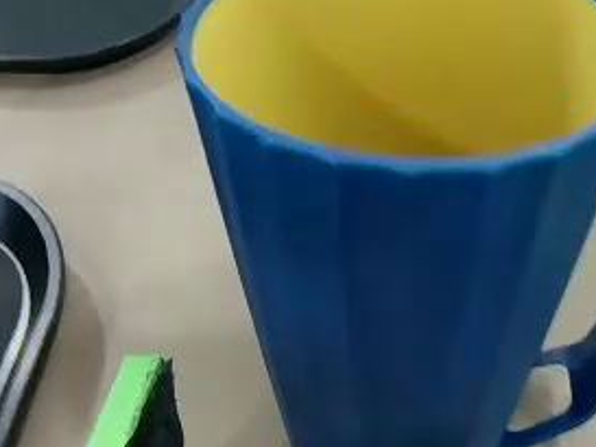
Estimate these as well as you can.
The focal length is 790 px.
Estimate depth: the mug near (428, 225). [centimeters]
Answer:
10.9 centimeters
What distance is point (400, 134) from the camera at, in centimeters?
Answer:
17.9 centimeters
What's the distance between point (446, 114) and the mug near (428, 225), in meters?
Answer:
0.070 meters
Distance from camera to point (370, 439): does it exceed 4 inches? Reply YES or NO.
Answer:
YES
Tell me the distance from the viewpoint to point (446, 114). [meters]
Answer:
0.173 meters
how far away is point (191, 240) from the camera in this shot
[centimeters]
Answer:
26.0 centimeters
